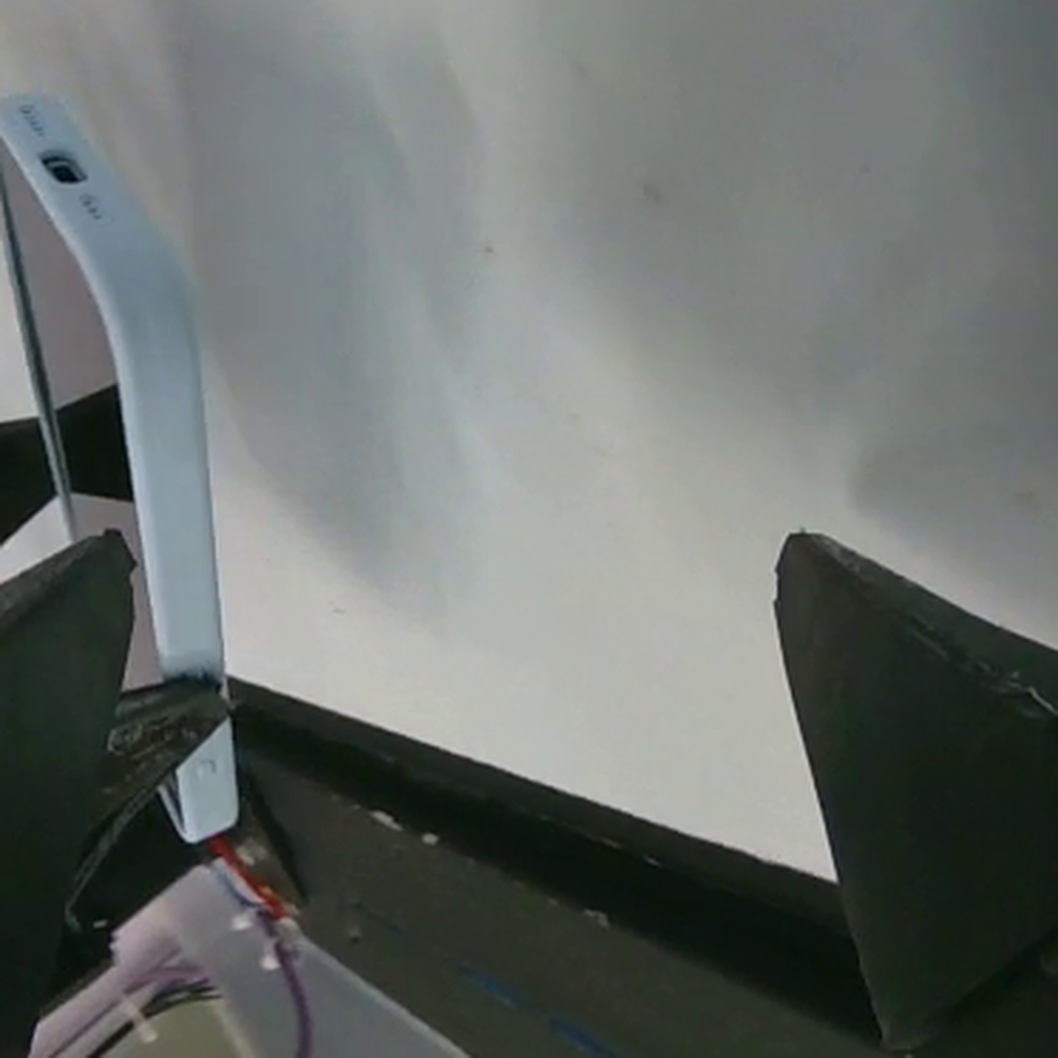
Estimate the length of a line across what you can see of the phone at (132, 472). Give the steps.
Real size: about 9.8 cm
Opposite edges: (70, 113), (168, 675)
Size in pixels = sqrt((168 - 70)^2 + (675 - 113)^2) = 570 px
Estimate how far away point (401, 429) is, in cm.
24.8
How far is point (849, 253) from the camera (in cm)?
14.5
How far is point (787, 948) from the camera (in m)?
0.24
